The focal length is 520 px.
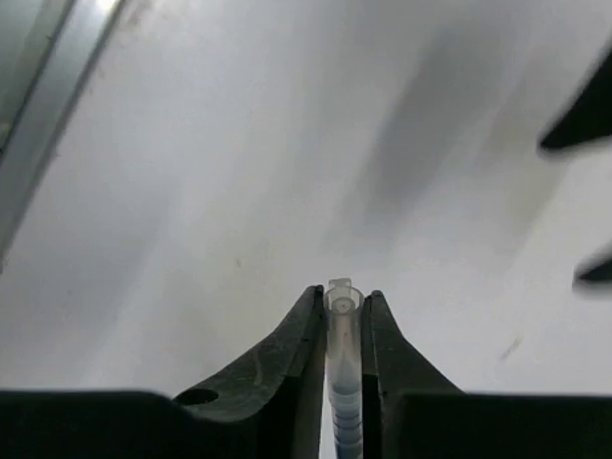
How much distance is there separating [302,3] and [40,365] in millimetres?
236

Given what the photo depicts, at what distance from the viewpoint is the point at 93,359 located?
303 mm

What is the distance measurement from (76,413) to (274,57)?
0.866 ft

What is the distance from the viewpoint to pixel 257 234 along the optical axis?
313 mm

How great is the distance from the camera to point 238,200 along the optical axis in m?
0.301

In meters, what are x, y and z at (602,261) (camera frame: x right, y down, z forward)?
(0.120, 0.013, 0.199)

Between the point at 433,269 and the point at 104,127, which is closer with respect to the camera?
the point at 104,127

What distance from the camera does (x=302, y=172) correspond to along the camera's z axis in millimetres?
309

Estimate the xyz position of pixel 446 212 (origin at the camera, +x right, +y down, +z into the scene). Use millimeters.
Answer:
(99, -12, 362)

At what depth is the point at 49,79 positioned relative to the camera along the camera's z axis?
0.246 m

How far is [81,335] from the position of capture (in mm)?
295

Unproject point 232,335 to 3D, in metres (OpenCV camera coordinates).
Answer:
(-0.045, 0.066, 0.332)

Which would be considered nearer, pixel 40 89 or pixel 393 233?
pixel 40 89

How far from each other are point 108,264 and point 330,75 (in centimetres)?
15.7

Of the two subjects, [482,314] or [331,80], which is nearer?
[331,80]

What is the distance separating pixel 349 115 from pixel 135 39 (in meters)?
0.120

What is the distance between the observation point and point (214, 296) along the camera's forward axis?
0.317 metres

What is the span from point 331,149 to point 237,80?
68 millimetres

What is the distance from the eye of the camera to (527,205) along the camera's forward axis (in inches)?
15.42

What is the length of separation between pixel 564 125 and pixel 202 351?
0.245 metres

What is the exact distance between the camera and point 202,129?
0.279 m

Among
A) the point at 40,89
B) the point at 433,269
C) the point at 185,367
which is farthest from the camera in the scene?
the point at 433,269

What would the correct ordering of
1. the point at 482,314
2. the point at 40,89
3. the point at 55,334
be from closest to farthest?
the point at 40,89 < the point at 55,334 < the point at 482,314
